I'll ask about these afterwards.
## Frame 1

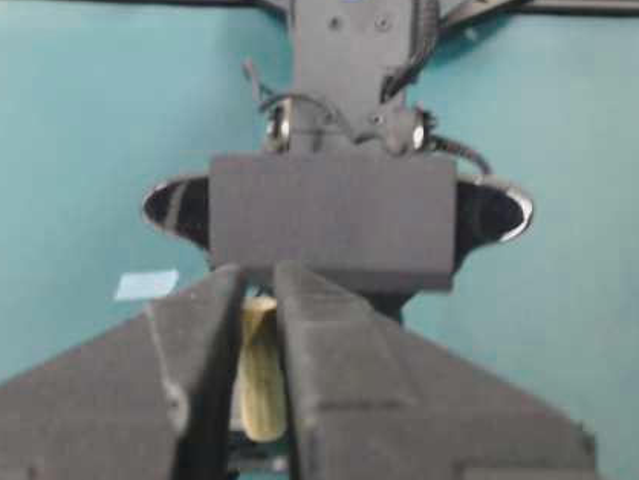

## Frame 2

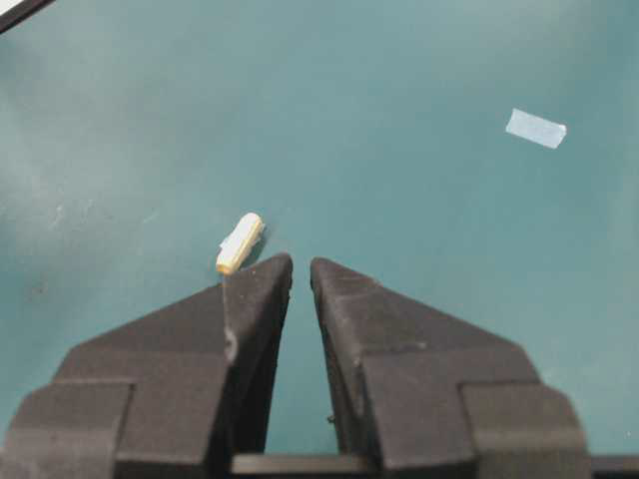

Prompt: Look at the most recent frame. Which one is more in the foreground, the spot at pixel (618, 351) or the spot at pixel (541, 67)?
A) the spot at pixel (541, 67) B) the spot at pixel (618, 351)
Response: B

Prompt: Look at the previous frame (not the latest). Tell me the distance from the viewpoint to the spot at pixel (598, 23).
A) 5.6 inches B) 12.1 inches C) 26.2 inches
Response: C

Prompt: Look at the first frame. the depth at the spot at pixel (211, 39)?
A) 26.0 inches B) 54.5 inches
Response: A

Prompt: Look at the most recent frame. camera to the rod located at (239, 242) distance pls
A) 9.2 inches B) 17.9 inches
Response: A

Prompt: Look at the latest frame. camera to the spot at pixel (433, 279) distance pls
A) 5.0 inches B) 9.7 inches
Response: B

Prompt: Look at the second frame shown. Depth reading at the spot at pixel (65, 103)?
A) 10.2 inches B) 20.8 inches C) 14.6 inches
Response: A

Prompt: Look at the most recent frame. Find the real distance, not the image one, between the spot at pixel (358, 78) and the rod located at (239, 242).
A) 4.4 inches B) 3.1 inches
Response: A

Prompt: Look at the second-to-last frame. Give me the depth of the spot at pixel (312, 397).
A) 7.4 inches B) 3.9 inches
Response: B

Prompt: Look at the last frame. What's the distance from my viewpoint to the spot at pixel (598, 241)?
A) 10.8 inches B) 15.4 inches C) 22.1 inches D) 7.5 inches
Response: A

